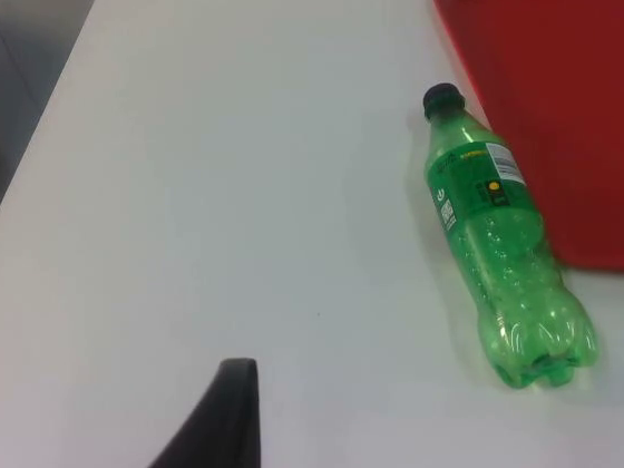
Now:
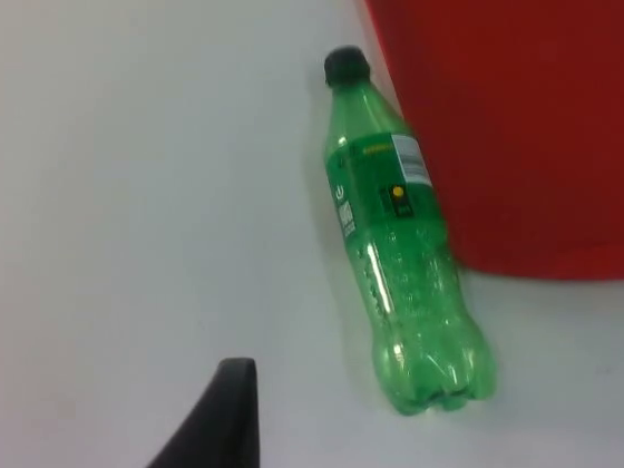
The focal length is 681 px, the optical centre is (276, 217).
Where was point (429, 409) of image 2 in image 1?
[535, 384]
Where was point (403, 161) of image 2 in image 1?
[498, 162]
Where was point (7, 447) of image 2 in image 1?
[147, 405]
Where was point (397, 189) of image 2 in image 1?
[493, 184]
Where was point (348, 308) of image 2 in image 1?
[451, 298]
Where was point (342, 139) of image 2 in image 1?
[440, 151]
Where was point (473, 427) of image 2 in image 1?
[580, 403]
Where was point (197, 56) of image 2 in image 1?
[310, 104]
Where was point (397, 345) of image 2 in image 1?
[499, 318]
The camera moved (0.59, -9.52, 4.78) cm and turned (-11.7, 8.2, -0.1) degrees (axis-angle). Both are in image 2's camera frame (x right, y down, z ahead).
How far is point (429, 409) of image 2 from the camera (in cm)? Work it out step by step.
In image 1: (535, 384)
Lens distortion: small
Corrected for the turn = (535, 384) rotated by (11.7, -8.2, 0.1) degrees = (423, 238)
Disparity in y = 238 − 409 = -171 px
Pixels from centre = 238 − 217 = 21 px
Depth = (focal length × move down − pixels from centre × move ahead) ÷ disparity = (681 × (-9.52) − 21 × 4.78) ÷ (-171) = (-6483.12 − 100.38) ÷ (-171) = -6583.5 ÷ (-171) = 38.5 cm
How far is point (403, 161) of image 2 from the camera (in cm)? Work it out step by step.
In image 1: (498, 162)
Lens distortion: small
Corrected for the turn = (498, 162) rotated by (11.7, -8.2, 0.1) degrees = (400, 22)
Disparity in y = 22 − 161 = -139 px
Pixels from centre = 22 − 217 = -195 px
Depth = (focal length × move down − pixels from centre × move ahead) ÷ disparity = (681 × (-9.52) − (-195) × 4.78) ÷ (-139) = (-6483.12 − (-932.1)) ÷ (-139) = -5551.02 ÷ (-139) = 39.9 cm
